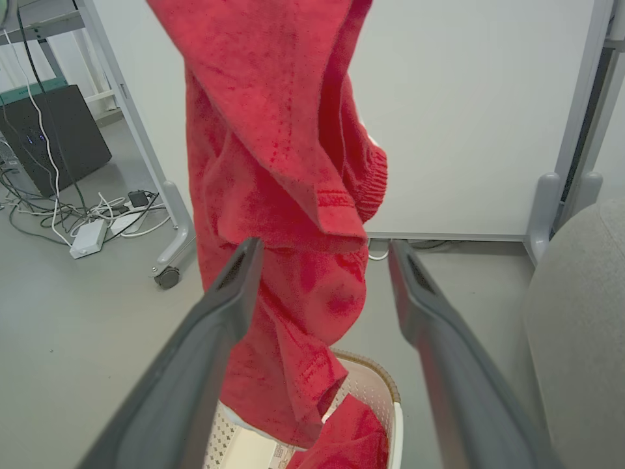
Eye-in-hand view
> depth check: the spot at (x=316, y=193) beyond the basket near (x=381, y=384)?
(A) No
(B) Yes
A
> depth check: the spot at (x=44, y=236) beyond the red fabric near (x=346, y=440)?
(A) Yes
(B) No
A
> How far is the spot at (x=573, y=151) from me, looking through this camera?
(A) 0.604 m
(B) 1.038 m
A
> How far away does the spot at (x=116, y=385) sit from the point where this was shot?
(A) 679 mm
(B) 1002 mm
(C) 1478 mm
A
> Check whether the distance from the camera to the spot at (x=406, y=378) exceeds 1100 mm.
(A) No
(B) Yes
A
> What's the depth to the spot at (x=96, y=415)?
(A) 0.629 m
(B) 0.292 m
A
